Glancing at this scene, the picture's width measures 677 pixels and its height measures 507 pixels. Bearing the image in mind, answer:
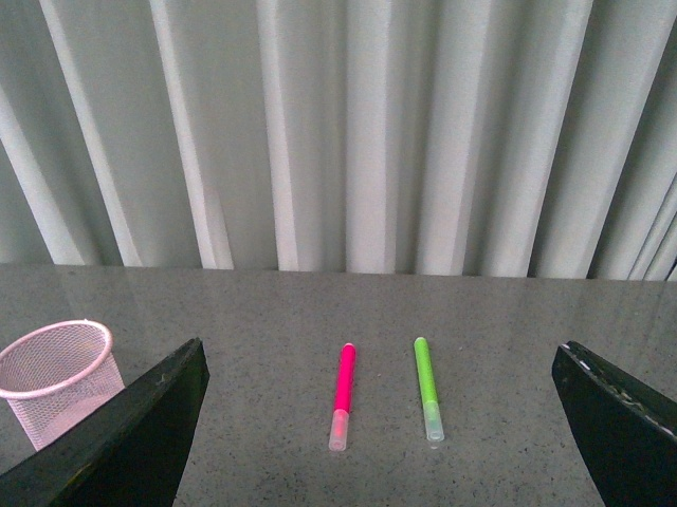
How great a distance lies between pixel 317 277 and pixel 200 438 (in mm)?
306

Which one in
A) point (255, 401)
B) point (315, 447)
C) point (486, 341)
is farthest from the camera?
point (486, 341)

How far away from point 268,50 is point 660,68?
47.0cm

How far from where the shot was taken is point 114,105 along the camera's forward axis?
1.804ft

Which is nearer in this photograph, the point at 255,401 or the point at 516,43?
the point at 255,401

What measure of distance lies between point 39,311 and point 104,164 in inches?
8.77

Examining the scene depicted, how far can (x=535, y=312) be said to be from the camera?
56.2 centimetres

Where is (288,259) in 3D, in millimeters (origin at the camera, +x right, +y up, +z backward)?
(-79, -1, -659)

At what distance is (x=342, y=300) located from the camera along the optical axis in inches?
23.27

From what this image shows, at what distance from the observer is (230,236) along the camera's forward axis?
65.6 cm

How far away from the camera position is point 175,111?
0.530 metres

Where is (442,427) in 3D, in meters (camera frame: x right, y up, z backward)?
(0.099, -0.161, -0.400)

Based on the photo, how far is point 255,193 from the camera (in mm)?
640

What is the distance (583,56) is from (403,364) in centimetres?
43.1

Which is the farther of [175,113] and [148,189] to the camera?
[148,189]

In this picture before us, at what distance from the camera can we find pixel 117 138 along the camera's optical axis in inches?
22.47

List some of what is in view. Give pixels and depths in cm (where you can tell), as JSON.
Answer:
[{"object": "pink pen", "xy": [342, 394], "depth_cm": 42.1}, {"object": "cup", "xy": [56, 381]}]

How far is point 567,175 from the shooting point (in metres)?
0.572
